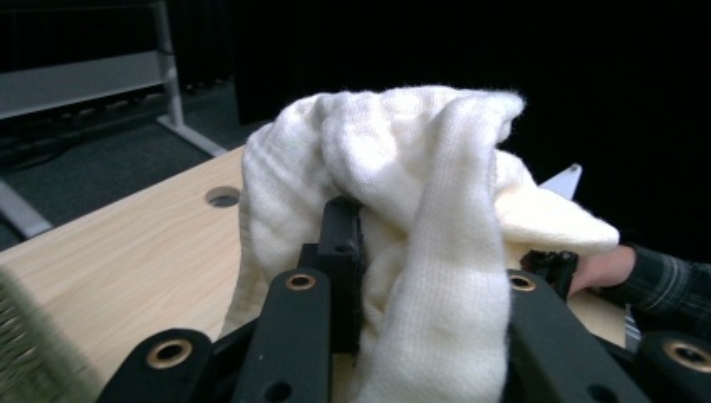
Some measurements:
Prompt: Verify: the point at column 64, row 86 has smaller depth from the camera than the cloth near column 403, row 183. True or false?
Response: false

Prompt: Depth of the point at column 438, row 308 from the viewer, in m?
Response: 0.065 m

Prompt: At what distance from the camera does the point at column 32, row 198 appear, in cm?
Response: 135.0 cm

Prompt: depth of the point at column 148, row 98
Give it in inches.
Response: 81.5 in

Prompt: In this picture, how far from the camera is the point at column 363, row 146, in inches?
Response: 3.9 in

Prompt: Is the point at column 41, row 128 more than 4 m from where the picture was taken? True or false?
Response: false

